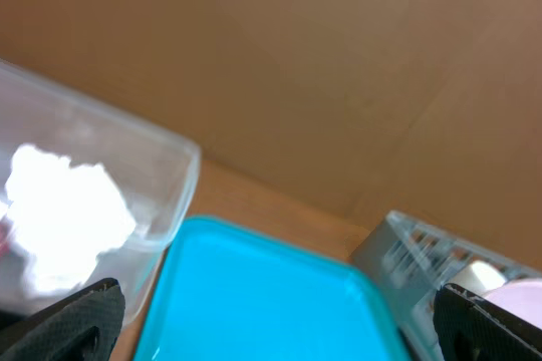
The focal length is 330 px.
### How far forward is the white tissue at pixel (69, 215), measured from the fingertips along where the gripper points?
The white tissue at pixel (69, 215): 0.167 m.

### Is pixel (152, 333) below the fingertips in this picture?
Yes.

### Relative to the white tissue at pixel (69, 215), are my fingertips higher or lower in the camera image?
The fingertips are lower in the camera image.

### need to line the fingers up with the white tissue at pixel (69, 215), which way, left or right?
The white tissue at pixel (69, 215)? left.

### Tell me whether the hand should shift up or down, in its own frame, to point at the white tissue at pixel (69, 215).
It's down in the gripper's frame.

